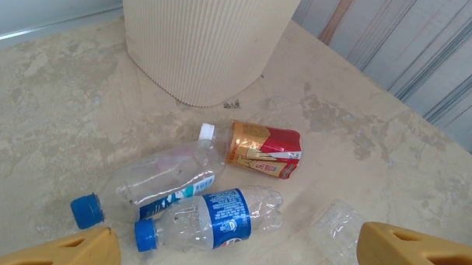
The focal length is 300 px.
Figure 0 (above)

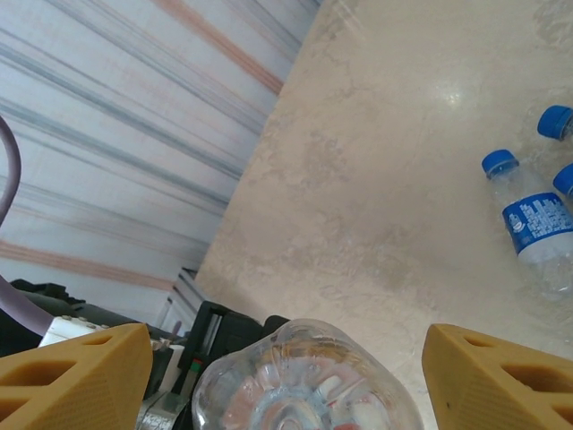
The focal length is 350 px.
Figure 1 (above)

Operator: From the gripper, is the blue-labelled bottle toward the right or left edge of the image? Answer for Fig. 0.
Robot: Left
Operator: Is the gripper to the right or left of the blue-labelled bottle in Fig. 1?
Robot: Left
